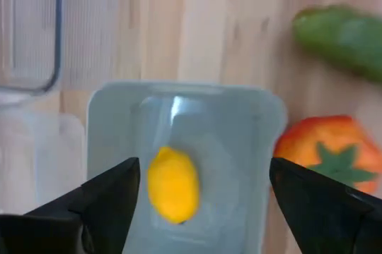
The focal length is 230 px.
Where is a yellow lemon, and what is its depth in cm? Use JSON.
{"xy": [172, 184], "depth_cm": 20.3}
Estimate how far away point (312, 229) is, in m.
0.077
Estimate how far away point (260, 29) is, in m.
0.220
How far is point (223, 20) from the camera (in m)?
0.225
